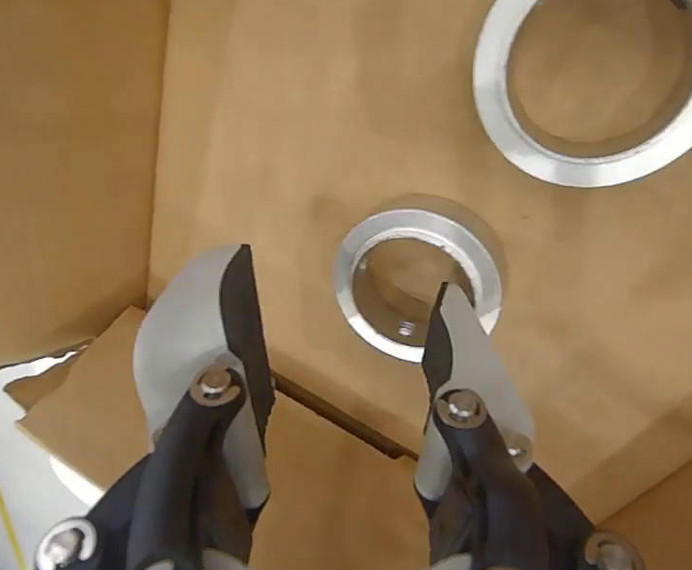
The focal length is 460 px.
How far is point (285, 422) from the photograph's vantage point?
175 millimetres

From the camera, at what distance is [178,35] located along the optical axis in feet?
0.450

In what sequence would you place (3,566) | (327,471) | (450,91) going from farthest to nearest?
(3,566), (327,471), (450,91)

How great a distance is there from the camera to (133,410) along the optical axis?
16.8cm

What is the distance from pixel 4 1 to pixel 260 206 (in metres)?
0.084

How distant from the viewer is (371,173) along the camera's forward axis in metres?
0.131

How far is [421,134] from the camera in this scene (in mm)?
121

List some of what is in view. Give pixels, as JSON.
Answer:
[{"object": "larger ring", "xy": [505, 70]}, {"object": "small metal ring", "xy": [370, 243]}]

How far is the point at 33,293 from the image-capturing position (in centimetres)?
15.8

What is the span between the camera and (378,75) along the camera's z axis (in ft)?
0.389

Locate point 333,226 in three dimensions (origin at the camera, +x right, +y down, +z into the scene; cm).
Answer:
(-0.4, -1.8, 14.4)

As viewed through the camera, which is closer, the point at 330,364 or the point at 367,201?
the point at 367,201

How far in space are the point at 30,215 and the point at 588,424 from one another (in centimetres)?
18.6

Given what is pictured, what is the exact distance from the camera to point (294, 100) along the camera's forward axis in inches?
5.16

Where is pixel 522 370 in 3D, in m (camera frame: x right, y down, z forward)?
(0.053, 0.026, 0.139)

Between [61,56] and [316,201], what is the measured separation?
0.081 m

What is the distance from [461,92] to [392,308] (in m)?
0.066

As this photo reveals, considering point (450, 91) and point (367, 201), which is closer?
point (450, 91)
